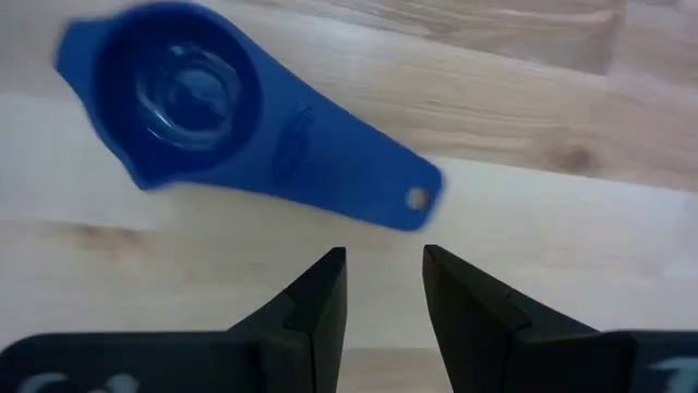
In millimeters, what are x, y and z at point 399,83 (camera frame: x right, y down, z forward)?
(22, -54, 163)

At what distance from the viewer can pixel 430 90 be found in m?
0.167

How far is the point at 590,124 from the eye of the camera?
0.189 metres

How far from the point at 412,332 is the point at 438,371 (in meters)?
0.035

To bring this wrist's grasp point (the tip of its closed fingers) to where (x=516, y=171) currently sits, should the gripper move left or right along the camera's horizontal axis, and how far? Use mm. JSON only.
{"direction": "right", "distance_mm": 77}

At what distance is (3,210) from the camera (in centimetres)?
13.9

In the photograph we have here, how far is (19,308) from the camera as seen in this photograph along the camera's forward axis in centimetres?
14.9

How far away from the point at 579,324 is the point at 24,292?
0.199 metres

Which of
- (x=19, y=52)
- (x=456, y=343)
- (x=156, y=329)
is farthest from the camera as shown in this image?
(x=156, y=329)

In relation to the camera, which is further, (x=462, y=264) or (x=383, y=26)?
(x=383, y=26)

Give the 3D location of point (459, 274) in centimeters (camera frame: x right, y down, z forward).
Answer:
(2.5, 1.7, 8.3)

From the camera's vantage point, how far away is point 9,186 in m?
0.137

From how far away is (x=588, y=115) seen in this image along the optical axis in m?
0.188

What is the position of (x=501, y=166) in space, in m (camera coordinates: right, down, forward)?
(0.078, -0.018, 0.184)

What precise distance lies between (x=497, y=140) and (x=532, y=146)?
0.021 metres

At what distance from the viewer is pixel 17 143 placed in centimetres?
13.4

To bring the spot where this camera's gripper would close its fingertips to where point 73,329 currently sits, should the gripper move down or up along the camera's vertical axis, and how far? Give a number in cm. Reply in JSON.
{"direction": "down", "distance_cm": 3.9}

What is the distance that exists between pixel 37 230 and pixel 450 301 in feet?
0.540

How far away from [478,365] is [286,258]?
0.385 ft

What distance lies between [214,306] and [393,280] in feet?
0.298

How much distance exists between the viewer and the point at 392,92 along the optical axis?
16.4 cm

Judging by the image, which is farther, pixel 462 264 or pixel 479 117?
pixel 479 117

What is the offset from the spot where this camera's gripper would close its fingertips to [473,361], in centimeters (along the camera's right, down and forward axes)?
(1.5, 1.4, -3.7)

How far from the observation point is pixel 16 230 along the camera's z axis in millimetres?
142

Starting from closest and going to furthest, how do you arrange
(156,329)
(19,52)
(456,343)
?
(456,343) < (19,52) < (156,329)

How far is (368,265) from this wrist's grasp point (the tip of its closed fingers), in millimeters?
75
